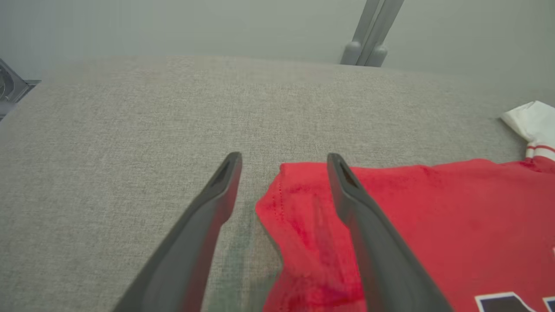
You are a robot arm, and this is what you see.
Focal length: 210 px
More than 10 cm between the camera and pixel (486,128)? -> Yes
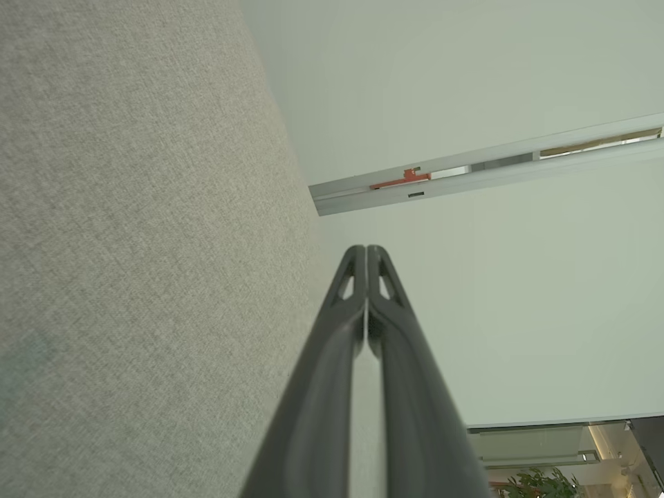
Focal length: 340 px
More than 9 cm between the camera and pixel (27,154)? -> Yes
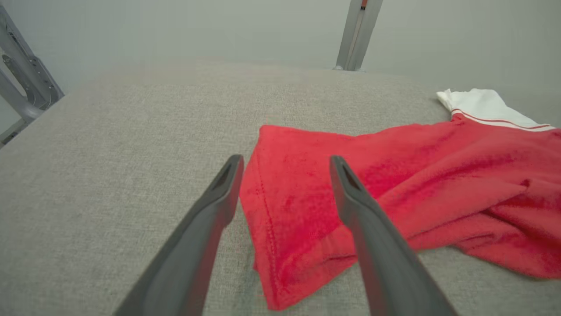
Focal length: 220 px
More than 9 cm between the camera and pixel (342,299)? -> Yes
